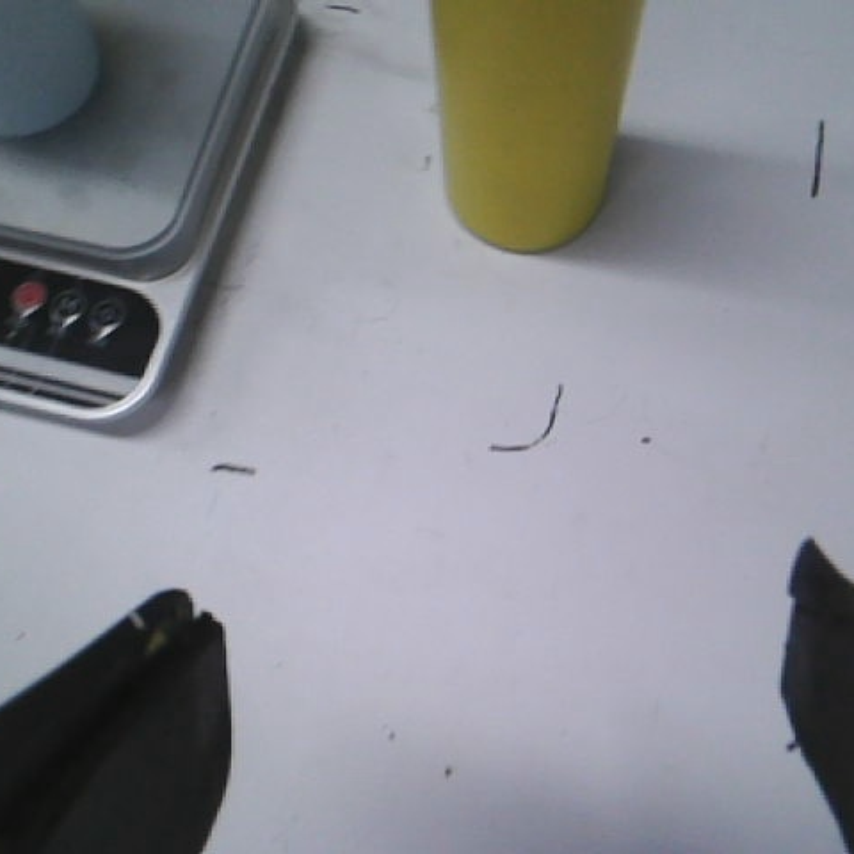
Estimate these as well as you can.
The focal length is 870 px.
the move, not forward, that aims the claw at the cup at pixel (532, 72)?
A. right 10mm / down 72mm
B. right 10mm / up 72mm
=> B
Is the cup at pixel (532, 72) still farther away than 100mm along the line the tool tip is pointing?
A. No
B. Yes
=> B
